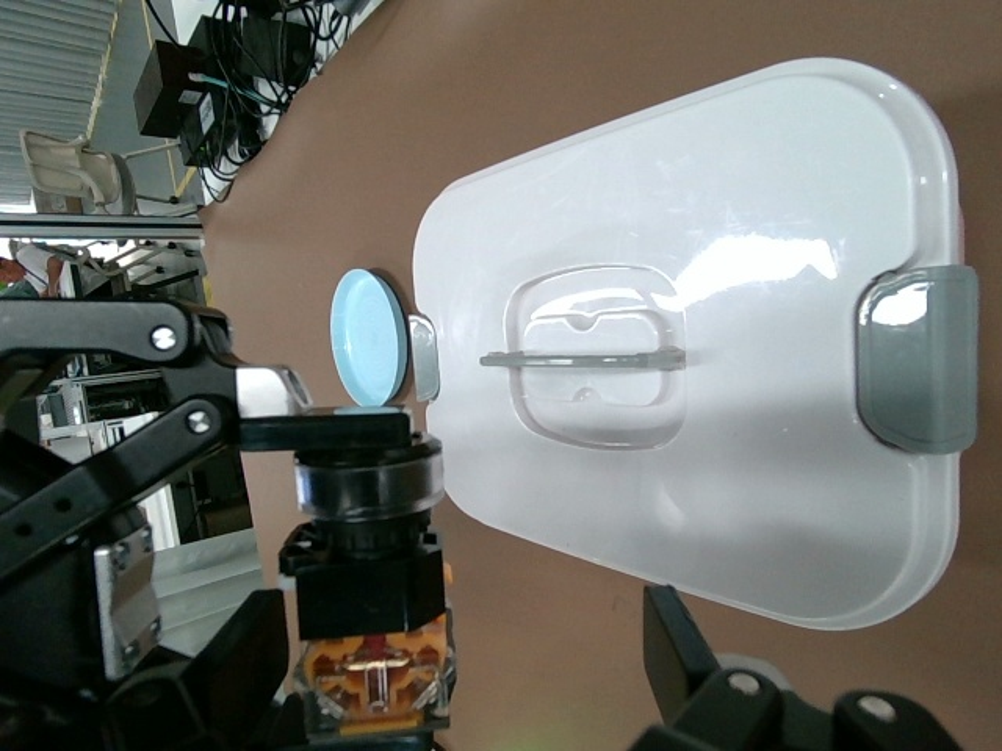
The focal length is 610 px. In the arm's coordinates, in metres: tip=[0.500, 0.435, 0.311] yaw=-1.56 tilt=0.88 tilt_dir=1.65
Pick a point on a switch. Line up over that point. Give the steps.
Switch: at (368, 589)
Going straight down, the gripper lands at: (464, 598)
Gap right in the picture ≈ 0.001 m
Gap up in the picture ≈ 0.014 m
Picture right, in the arm's axes = (cos(yaw), sin(yaw)) = (cos(-1.56), sin(-1.56)) = (0.011, -1.000)
Picture up, in the arm's axes = (-sin(yaw), cos(yaw)) = (1.000, 0.011)
Move = gap right × picture right + gap up × picture up = 0.001 × (0.011, -1.000) + 0.014 × (1.000, 0.011) = (0.014, -0.001) m
Target = tip + move = (0.500, 0.435) + (0.014, -0.001) = (0.514, 0.434) m
Length of the move = √(0.014² + (-0.001)²) = 0.014 m
Lined up before the move (within 0.02 m)? 0.014 < 0.02, so yes
